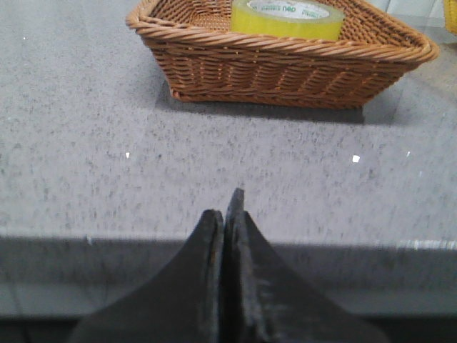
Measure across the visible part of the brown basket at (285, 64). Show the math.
Real size: about 21.3 cm
Edge pixels: (153, 54), (438, 54)
Size in the image = 438 - 153 = 285 px
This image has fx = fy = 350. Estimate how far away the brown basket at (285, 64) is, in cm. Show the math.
Depth = focal length * real size / size in the image = 350 * 21.3 / 285 = 26.2 cm
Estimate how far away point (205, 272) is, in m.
0.08
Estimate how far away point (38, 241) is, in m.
0.17
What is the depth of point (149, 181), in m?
0.21
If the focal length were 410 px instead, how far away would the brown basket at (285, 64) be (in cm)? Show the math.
Depth = focal length * real size / size in the image = 410 * 21.3 / 285 = 30.6 cm
